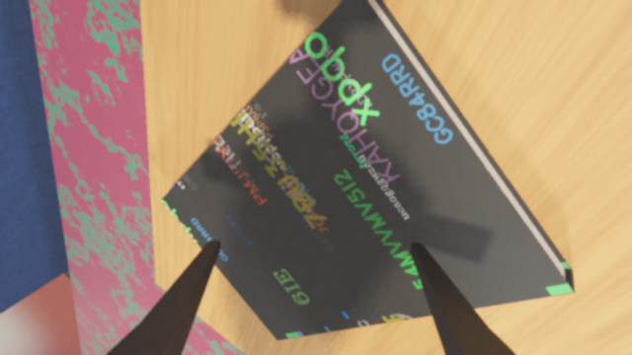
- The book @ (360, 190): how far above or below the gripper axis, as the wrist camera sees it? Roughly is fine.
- 14 mm up.
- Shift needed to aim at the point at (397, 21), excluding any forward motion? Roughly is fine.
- 30 mm to the right, 84 mm up.
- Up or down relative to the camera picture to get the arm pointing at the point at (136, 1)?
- Up.
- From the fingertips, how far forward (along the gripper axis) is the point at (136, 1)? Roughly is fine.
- 96 mm.
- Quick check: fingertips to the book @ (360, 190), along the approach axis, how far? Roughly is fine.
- 22 mm.
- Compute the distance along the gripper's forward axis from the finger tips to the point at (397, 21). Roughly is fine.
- 24 mm.
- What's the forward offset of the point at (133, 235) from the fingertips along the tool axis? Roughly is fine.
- 164 mm.
